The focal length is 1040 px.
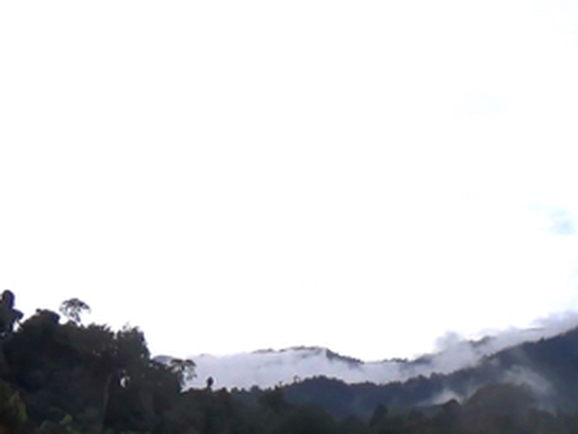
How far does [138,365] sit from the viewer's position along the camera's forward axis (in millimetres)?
57182

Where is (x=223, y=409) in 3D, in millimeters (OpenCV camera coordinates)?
(-3575, 10832, 59684)

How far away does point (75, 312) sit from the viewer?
188ft

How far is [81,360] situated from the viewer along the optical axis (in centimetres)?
5388

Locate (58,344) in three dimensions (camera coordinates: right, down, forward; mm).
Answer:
(-11229, 6267, 53650)

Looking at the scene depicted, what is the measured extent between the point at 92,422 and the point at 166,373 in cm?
1144

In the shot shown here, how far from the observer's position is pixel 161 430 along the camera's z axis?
52569 mm

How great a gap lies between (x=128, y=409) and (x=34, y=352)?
539cm

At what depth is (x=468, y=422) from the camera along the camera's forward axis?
70884 millimetres

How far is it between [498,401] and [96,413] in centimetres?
3635

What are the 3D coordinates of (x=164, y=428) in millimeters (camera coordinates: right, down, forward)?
(-6036, 10452, 52874)

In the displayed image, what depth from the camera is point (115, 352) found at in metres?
55.4

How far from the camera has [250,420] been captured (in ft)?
198

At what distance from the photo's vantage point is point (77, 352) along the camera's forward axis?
53777mm

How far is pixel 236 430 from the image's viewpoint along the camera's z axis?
58447 millimetres
